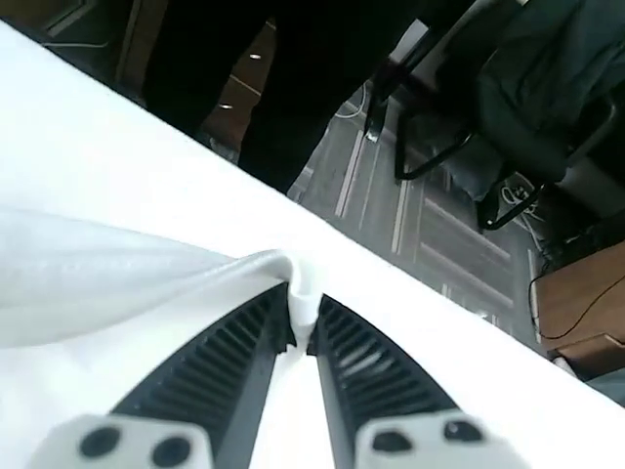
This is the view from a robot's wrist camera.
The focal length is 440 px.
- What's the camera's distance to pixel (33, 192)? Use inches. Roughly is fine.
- 10 inches
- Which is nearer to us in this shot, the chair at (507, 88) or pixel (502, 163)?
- the chair at (507, 88)
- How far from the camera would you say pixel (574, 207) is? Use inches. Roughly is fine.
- 85 inches
